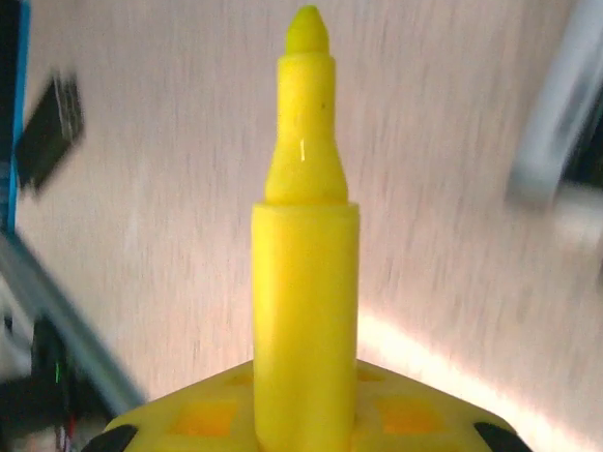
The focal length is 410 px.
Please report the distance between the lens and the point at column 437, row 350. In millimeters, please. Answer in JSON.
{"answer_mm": 156}
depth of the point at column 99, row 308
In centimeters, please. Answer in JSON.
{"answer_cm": 35.7}
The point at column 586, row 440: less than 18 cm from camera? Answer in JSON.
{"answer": true}
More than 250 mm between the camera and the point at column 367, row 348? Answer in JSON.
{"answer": false}
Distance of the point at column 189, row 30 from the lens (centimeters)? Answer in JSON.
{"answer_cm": 25.6}
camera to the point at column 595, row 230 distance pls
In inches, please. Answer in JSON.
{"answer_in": 4.8}
